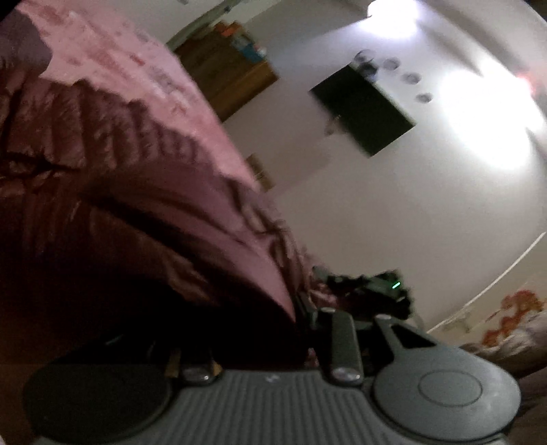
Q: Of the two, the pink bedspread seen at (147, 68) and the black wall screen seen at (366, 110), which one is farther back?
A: The black wall screen, by depth.
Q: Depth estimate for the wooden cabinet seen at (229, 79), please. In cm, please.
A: 162 centimetres.
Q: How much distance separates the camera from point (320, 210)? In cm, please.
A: 162 centimetres from the camera.
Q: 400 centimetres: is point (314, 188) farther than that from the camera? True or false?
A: false
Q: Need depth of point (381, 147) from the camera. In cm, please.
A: Its depth is about 141 centimetres.
